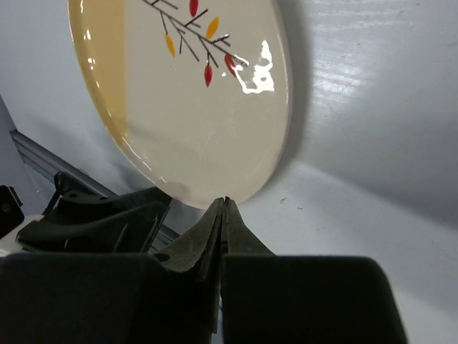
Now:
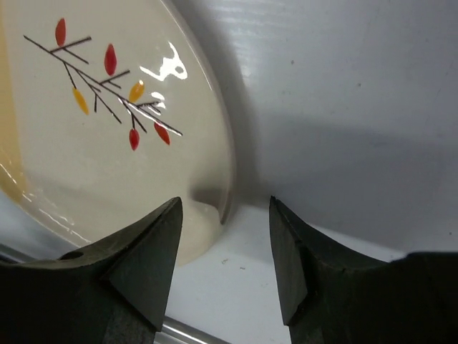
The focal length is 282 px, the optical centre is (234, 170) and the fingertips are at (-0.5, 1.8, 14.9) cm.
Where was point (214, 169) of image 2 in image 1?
[274, 97]
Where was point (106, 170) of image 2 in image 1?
[183, 108]
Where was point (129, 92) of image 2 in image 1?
[206, 30]
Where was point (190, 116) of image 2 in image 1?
[255, 43]
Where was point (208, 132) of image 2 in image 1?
[269, 57]
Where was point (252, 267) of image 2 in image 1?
[309, 209]
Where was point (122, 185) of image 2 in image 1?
[195, 122]
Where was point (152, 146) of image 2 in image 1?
[222, 80]
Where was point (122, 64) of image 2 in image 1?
[202, 5]
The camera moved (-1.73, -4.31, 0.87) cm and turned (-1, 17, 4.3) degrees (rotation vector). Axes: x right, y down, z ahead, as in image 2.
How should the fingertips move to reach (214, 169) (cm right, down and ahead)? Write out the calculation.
Same point in image 1: (274, 97)
Lens distortion: small
With the camera's turn undone = (274, 97) rotated by (1, -17, -4.3) degrees = (184, 92)
Parallax in y = 92 - 169 = -77 px
Pixels from centre = 92 - 170 = -78 px
Depth = (focal length * move down - pixels from centre * move ahead) / parallax = (282 * (-4.31) - (-78) * 0.87) / (-77) = (-1215.42 - (-67.86)) / (-77) = -1147.56 / (-77) = 14.9 cm
Right of the camera = (x - centre x) * depth / focal length = (214 - 234) * 14.9 / 282 = -1.1 cm
Down from the camera = (y - centre y) * depth / focal length = (169 - 170) * 14.9 / 282 = -0.1 cm
From the fingertips = (right, down, depth) - fingertips = (-1.1, -0.1, 14.9) - (-0.5, 1.8, 14.9) = (-0.6, -1.9, 0.0) cm
If I closed now, would that point be between the fingertips? maybe
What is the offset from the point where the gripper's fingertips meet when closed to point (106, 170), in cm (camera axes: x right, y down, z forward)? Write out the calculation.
Same point in image 1: (183, 108)
Lens distortion: small
With the camera's turn undone = (183, 108) rotated by (1, -17, -4.3) degrees = (83, 104)
Parallax in y = 104 - 170 = -66 px
Pixels from centre = 104 - 170 = -66 px
Depth = (focal length * move down - pixels from centre * move ahead) / parallax = (282 * (-4.31) - (-66) * 0.87) / (-66) = (-1215.42 - (-57.42)) / (-66) = -1158 / (-66) = 17.5 cm
Right of the camera = (x - centre x) * depth / focal length = (106 - 234) * 17.5 / 282 = -7.9 cm
Down from the camera = (y - centre y) * depth / focal length = (170 - 170) * 17.5 / 282 = 0.0 cm
From the fingertips = (right, down, depth) - fingertips = (-7.9, 0.0, 17.5) - (-0.5, 1.8, 14.9) = (-7.4, -1.8, 2.6) cm
If I closed now, would that point be between the fingertips? no
